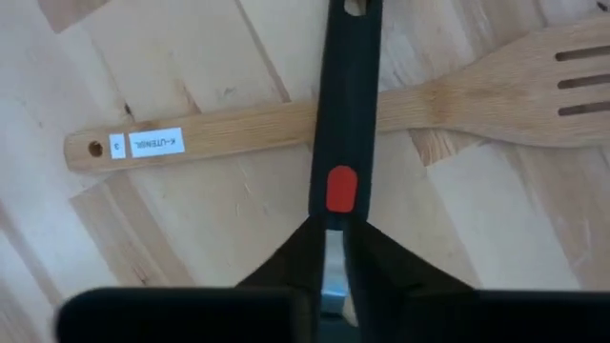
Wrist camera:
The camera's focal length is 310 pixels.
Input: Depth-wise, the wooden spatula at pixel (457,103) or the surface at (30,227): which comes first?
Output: the wooden spatula at pixel (457,103)
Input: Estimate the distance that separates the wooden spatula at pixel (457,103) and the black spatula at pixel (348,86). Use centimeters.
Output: 5.8 centimeters
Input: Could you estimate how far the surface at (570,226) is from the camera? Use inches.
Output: 6.1 inches
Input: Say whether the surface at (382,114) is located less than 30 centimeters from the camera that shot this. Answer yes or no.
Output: yes
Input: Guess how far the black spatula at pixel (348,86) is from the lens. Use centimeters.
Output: 13.0 centimeters
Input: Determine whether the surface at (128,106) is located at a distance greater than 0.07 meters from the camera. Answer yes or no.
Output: yes
